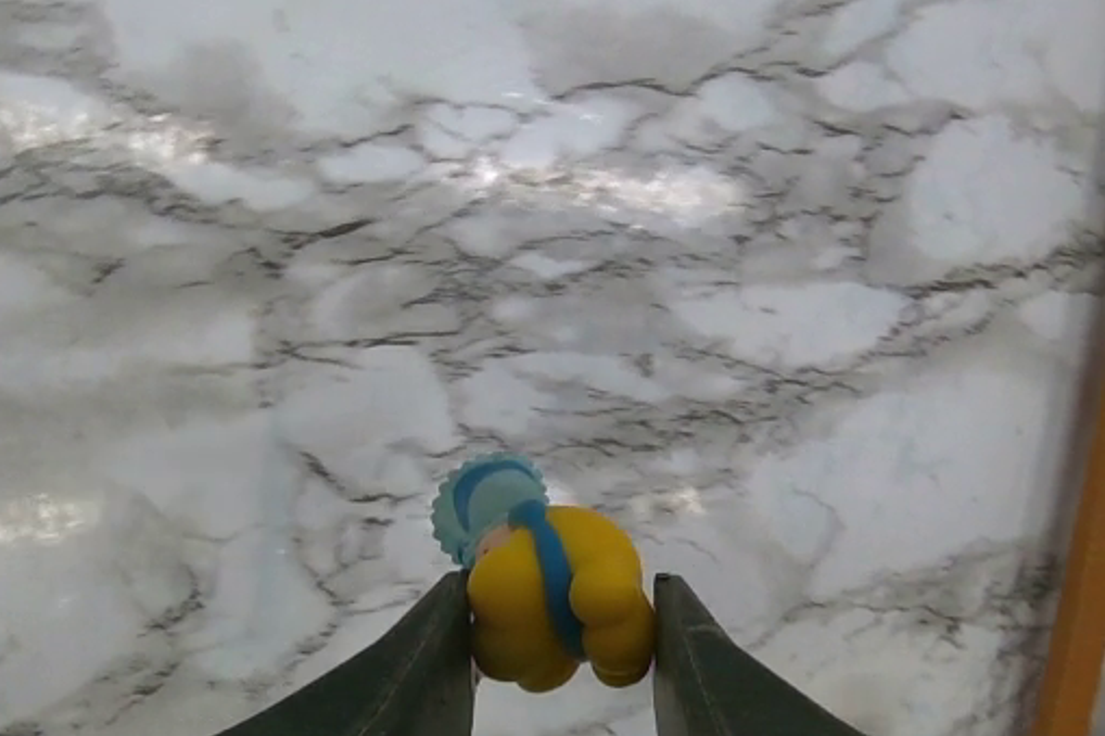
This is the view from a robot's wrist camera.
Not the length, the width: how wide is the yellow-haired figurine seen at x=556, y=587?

2.7 cm.

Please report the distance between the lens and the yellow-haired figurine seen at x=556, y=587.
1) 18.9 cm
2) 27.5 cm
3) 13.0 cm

3)

